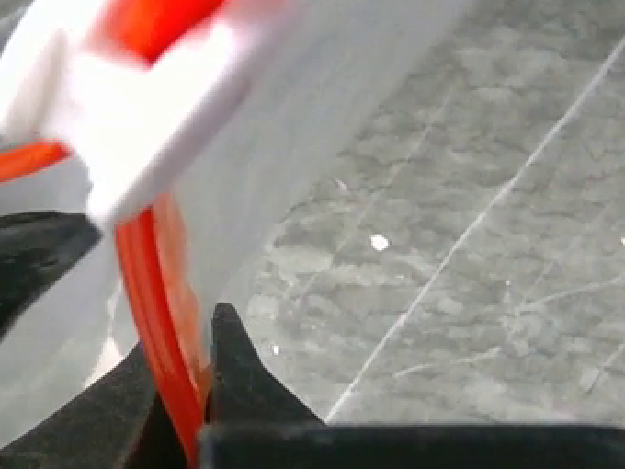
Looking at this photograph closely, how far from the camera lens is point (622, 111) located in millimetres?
325

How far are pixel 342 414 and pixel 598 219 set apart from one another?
0.447ft

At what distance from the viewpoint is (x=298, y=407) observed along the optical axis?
93 millimetres

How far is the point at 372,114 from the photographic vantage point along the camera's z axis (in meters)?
0.348

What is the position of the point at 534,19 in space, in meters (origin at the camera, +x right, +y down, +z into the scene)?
(0.088, -0.087, 0.329)

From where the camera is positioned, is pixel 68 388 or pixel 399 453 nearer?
pixel 399 453

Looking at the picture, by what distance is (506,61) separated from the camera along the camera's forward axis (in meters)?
0.333

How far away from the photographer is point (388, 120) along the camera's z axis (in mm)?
346

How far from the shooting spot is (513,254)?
1.112ft

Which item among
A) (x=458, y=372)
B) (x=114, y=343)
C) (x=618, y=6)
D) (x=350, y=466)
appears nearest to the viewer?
(x=350, y=466)

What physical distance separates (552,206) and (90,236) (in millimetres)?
208

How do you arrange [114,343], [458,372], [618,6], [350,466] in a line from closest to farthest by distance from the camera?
[350,466], [618,6], [458,372], [114,343]

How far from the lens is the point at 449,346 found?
1.141ft

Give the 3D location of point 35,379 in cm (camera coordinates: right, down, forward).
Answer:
(-14.3, 7.5, 40.0)

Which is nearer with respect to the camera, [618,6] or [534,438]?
[534,438]

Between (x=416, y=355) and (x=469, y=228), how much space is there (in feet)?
0.195

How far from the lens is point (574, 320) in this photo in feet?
1.100

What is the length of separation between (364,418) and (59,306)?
160mm

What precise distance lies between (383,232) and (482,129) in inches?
2.34

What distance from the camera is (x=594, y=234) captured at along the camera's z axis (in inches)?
13.02

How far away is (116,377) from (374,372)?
0.863 ft

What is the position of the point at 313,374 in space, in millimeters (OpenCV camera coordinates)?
(0, 63, 364)

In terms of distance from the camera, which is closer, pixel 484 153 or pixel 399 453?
pixel 399 453
